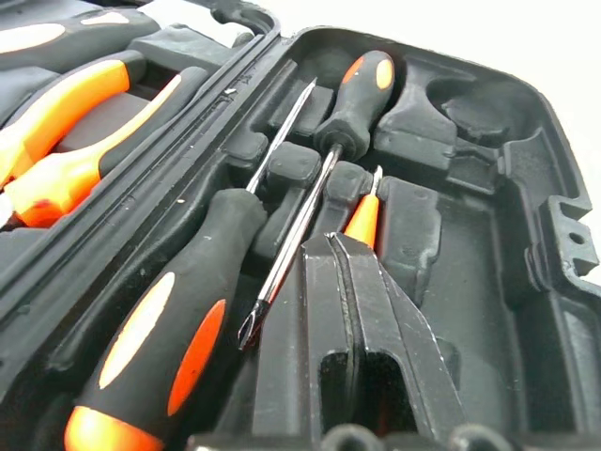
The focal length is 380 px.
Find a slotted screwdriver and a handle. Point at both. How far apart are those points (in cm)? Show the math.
Slotted screwdriver: pixel (366, 86), depth ≈ 17.8 cm
Handle: pixel (138, 389), depth ≈ 8.2 cm
Offset across the image ≈ 12.3 cm
Depth offset = 17.8 - 8.2 = 9.6 cm
Straight-line distance = √(offset across the image² + depth offset²) = √(12.3² + 9.6²) = 15.6 cm
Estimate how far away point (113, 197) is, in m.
0.110
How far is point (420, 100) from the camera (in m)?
0.182
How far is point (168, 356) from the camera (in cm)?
8.8
